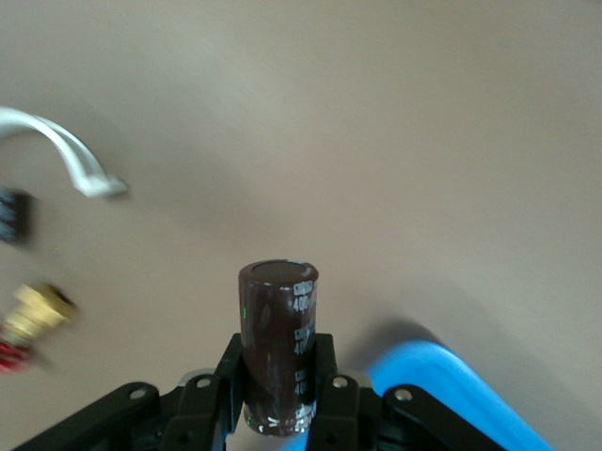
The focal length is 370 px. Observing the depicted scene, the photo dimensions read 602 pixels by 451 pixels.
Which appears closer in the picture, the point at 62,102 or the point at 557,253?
the point at 557,253

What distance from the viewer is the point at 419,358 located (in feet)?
0.912

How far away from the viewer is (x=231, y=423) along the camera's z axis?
4.99 inches

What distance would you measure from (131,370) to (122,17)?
319mm

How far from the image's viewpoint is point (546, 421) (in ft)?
0.993

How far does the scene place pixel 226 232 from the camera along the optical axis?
1.051 ft

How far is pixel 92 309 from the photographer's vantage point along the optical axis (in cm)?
33.9

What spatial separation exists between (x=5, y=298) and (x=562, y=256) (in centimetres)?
50.2

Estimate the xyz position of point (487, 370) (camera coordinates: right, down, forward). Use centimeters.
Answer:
(15.5, 11.9, 30.5)

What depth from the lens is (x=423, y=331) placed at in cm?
30.8

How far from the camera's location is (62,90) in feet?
1.070

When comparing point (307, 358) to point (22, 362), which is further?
point (22, 362)

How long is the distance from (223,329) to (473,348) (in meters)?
0.216

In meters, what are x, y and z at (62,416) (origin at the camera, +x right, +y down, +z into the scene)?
(-0.234, 0.182, 0.350)

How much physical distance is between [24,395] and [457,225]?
43.4 cm

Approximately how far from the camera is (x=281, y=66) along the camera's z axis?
0.305m

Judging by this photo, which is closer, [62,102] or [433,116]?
[433,116]

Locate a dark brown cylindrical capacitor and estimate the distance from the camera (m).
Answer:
[277, 324], 0.127 m
